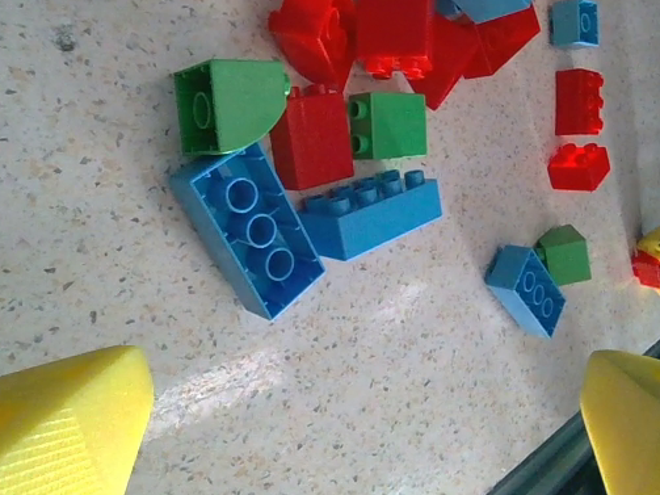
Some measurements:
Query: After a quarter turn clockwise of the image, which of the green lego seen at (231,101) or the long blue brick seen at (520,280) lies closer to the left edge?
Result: The long blue brick
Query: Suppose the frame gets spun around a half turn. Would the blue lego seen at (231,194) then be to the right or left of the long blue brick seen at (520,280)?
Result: Right
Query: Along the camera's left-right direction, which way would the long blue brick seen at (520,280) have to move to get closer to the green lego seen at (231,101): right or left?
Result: Left
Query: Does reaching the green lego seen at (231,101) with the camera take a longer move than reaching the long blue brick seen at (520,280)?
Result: No
